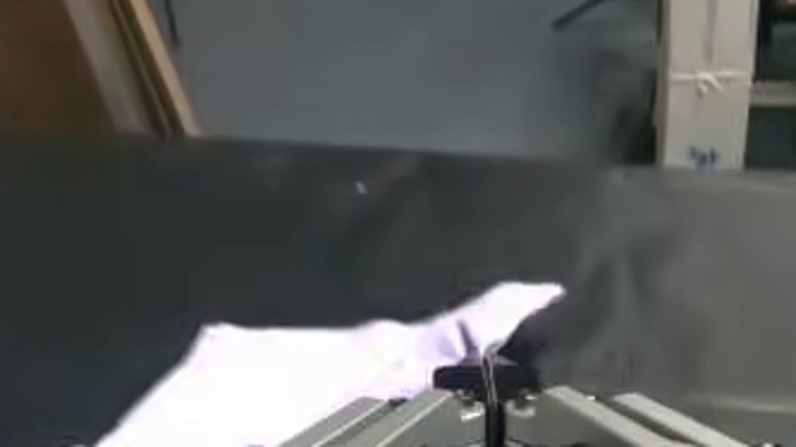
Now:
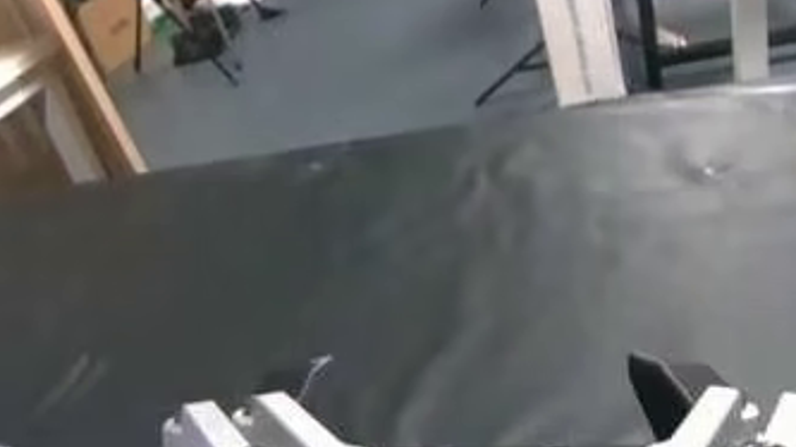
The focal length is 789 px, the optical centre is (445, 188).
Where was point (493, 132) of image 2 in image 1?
[642, 196]
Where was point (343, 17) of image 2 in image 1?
out of view
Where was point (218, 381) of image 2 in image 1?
out of view
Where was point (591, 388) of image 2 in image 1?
out of view
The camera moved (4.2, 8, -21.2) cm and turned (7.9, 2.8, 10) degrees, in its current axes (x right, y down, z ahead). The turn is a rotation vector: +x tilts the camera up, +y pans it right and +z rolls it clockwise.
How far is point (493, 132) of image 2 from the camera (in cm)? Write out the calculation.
Same point in image 1: (642, 196)
Lens distortion: small
Without the rotation = (642, 196) rotated by (-7.9, -2.8, -10) degrees = (611, 273)
Shift in y = 273 - 132 = 141 px
Pixels from centre = 273 - 188 = 85 px
Depth = (focal length × move down - pixels from centre × move ahead) / shift = (789 × 8 - 85 × (-21.2)) / 141 = (6312 - (-1802)) / 141 = 8114 / 141 = 57.5 cm
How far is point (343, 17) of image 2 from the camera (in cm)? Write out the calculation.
Same point in image 1: out of view, so can't triangulate
Depth by eye ≈ 387.9 cm
